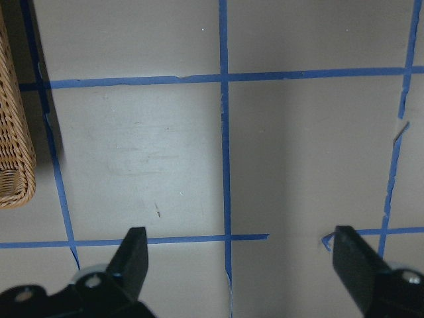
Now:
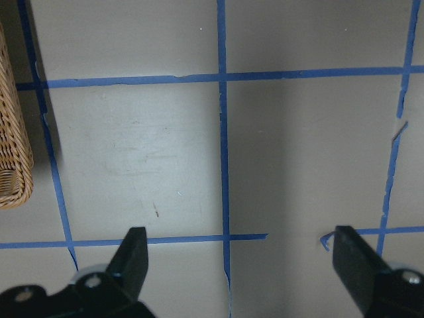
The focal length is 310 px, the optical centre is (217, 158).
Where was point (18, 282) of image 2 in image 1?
[19, 282]
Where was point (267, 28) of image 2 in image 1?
[269, 29]
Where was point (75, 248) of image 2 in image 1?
[77, 247]
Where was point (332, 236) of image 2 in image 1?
[333, 236]
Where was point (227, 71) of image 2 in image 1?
[229, 72]
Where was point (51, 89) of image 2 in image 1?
[53, 90]
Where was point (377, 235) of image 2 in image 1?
[378, 236]
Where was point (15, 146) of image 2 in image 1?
[18, 146]
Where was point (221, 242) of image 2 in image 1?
[223, 242]
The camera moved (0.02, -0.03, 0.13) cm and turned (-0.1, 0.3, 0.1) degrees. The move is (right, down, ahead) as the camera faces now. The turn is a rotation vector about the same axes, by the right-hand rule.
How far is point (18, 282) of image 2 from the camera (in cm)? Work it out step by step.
Match in image 1: (19, 282)
Lens distortion: small
Corrected for the turn = (19, 282) rotated by (0.1, -0.3, -0.1) degrees = (17, 282)
Shift in x = 17 − 18 = -1 px, too small to triangulate
Depth by eye ≈ 49.3 cm
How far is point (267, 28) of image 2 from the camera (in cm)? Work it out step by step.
Match in image 1: (269, 29)
Lens distortion: small
Corrected for the turn = (269, 29) rotated by (0.1, -0.3, -0.1) degrees = (267, 28)
Shift in x = 267 − 267 = 0 px, too small to triangulate
Depth by eye ≈ 38.3 cm
